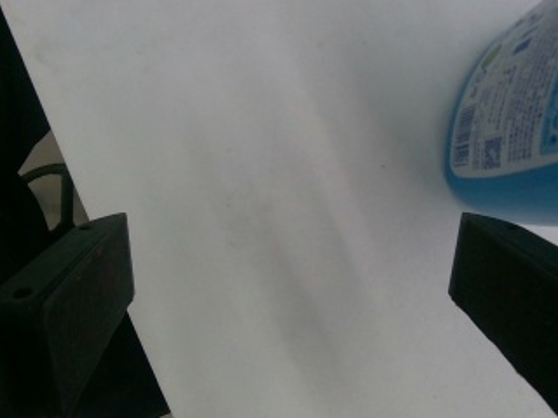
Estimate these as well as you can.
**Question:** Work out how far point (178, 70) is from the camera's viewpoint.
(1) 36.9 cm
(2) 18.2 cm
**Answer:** 2

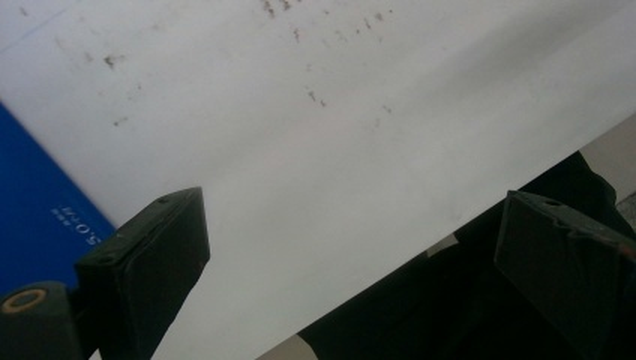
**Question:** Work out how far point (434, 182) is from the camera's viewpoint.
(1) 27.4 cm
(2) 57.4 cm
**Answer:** 1

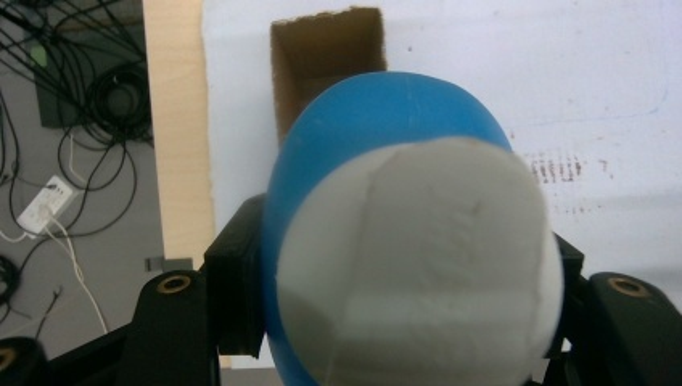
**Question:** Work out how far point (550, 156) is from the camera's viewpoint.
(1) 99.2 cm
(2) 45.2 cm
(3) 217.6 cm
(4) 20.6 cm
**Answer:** 2

